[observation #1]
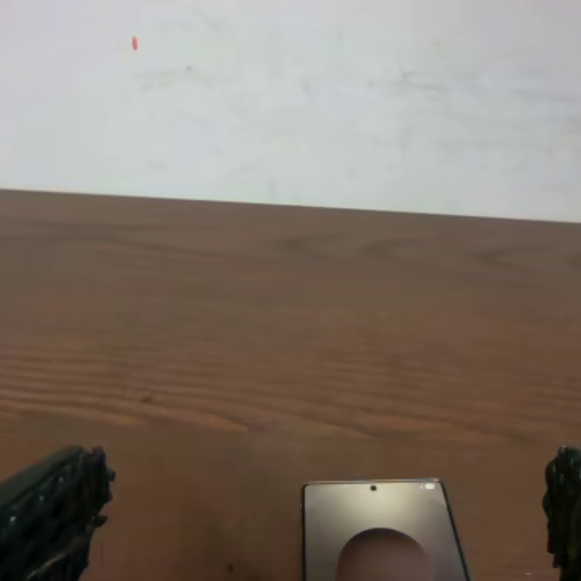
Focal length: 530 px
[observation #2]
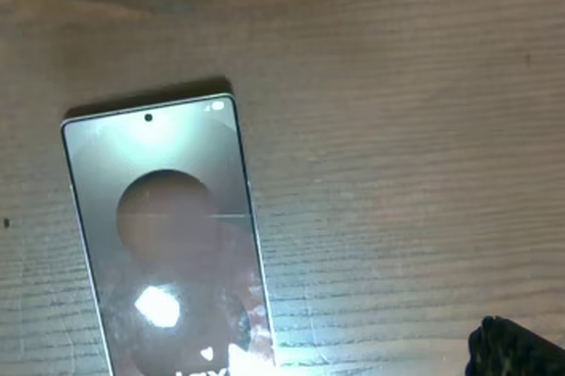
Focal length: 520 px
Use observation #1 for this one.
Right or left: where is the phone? Right
